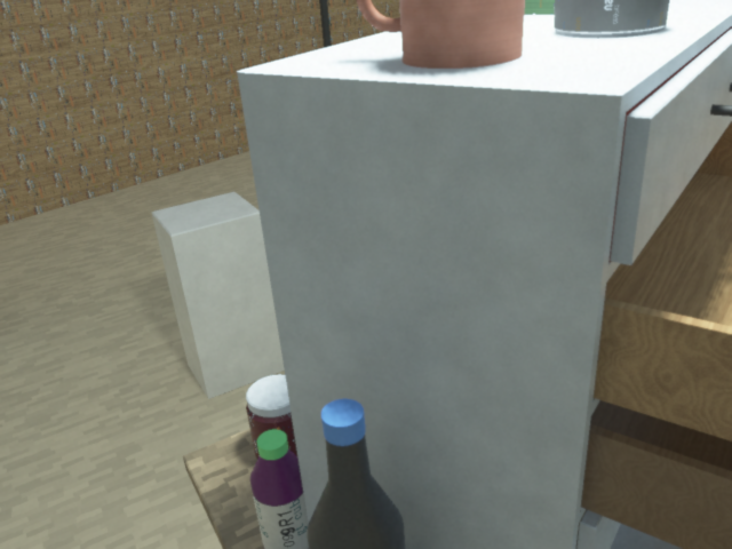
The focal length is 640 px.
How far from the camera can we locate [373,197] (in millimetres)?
438

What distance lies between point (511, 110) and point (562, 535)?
0.310 metres

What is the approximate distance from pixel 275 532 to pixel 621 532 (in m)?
0.368

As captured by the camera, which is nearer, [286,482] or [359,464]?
[359,464]

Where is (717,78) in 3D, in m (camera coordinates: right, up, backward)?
(0.266, 0.148, -0.485)

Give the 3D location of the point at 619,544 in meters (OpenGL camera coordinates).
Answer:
(0.265, -0.283, -0.670)

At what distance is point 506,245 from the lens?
0.393 m

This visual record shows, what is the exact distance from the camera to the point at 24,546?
5.191ft

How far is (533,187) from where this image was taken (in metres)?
0.366

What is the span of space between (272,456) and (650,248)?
0.417 m

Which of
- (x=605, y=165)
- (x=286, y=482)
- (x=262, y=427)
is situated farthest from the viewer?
(x=262, y=427)

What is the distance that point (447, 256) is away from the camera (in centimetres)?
42.2

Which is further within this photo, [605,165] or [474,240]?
[474,240]

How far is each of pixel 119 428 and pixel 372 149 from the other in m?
1.799

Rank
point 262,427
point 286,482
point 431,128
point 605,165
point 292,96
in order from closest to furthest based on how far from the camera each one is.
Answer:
1. point 605,165
2. point 431,128
3. point 292,96
4. point 286,482
5. point 262,427

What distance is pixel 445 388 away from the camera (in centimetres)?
47.4

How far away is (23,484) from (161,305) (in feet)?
3.195

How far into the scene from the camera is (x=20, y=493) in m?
1.742

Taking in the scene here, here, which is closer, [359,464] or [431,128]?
[431,128]

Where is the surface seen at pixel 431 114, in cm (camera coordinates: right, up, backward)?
(3.9, 9.6, -38.5)

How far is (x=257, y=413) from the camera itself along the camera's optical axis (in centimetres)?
78.5

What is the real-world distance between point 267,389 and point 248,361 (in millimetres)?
1295

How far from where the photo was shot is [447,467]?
50.9 cm
